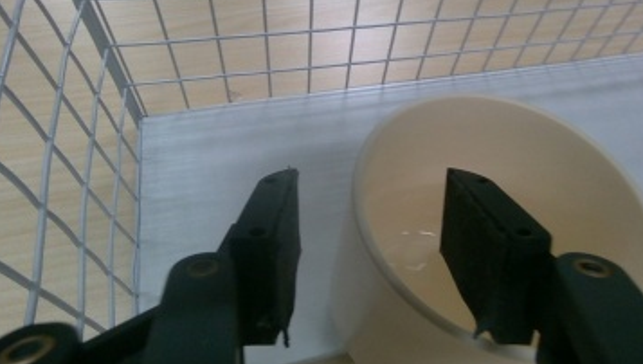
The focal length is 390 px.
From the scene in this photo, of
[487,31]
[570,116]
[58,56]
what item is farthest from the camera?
[487,31]

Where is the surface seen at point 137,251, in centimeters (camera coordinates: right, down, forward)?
(-8.7, 3.3, 18.9)

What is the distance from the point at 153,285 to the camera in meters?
0.18

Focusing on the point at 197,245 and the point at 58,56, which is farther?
the point at 58,56

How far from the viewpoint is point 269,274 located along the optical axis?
0.07m

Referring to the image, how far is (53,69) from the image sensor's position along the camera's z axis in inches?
10.86

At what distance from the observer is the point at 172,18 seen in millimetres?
314

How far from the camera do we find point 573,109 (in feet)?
0.85

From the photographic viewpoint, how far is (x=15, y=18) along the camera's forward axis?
124mm

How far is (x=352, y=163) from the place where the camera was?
22.5cm

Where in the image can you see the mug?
(584, 188)

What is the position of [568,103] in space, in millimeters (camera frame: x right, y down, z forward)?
(170, -54, 262)

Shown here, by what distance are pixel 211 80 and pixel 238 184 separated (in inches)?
3.93

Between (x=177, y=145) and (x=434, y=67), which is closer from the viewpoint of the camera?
(x=177, y=145)

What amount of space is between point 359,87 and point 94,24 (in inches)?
6.00

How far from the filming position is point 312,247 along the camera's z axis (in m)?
0.19

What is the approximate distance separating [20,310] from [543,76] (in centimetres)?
34.2

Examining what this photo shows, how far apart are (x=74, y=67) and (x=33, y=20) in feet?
0.22
